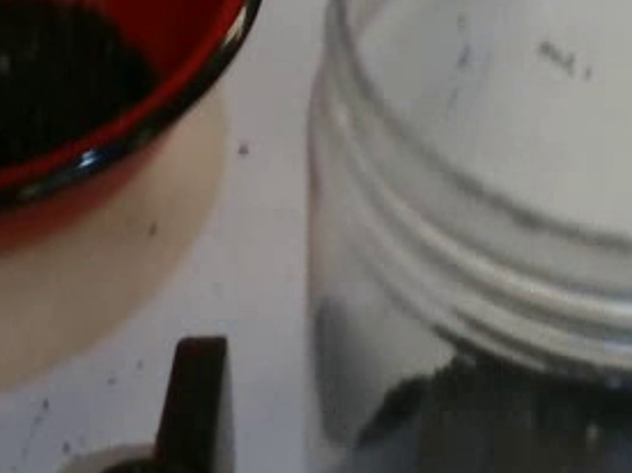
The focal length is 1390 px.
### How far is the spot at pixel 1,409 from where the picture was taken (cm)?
About 30.8 cm

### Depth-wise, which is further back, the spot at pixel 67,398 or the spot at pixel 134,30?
The spot at pixel 134,30

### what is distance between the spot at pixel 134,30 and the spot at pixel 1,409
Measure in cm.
About 11.4 cm

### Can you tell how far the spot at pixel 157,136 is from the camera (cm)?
About 28.6 cm

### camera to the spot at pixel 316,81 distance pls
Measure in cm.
About 36.3 cm

